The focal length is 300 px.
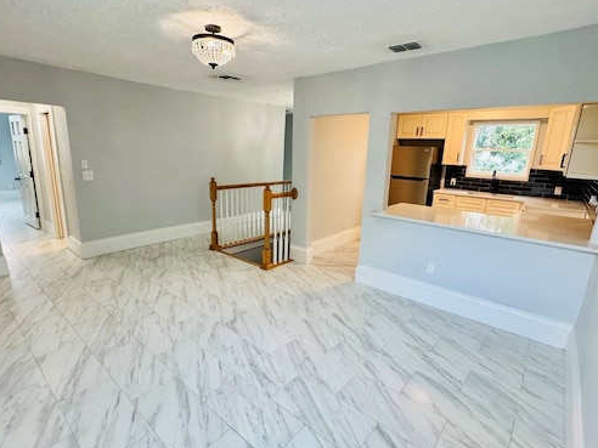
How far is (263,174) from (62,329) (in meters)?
4.44

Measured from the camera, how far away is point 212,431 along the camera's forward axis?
1.66 metres

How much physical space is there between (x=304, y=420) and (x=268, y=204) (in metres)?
2.57

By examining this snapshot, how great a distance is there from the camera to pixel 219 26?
2.19m

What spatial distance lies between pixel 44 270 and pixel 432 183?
568cm

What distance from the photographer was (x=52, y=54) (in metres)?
2.96

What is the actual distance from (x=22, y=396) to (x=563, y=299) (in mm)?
3842

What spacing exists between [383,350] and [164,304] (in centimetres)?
207

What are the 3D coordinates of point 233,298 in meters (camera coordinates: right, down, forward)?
(-0.68, 0.76, 3.14)

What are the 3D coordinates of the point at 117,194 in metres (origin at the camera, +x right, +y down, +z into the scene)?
(-2.60, -0.42, 4.28)

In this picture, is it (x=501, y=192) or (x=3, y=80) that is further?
(x=501, y=192)

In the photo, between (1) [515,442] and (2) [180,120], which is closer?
(1) [515,442]

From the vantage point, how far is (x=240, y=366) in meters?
2.16

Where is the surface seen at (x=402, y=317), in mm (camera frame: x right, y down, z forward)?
(969, 870, 2852)

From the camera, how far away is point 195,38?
2.12 meters

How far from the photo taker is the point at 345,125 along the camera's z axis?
14.4ft

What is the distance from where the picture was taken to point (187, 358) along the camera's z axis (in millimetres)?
2209

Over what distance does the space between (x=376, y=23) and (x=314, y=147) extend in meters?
1.82

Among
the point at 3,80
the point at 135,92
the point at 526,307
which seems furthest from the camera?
the point at 135,92

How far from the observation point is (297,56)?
9.45 feet

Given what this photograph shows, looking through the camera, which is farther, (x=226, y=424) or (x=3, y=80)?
(x=3, y=80)

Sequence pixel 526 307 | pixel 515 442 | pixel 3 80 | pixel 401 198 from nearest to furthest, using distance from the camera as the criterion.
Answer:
pixel 515 442 → pixel 526 307 → pixel 3 80 → pixel 401 198

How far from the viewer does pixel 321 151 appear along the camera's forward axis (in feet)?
13.4
